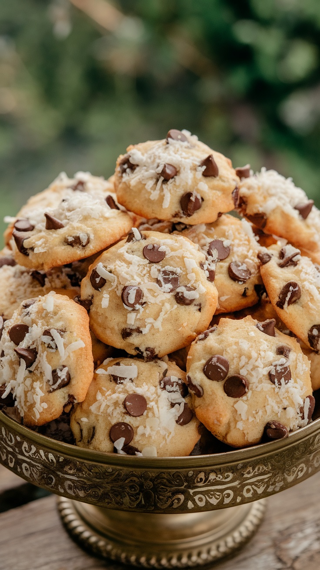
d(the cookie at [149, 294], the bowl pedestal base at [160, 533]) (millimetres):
128
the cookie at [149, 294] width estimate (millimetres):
59
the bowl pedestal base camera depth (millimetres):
378
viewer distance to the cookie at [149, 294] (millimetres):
338
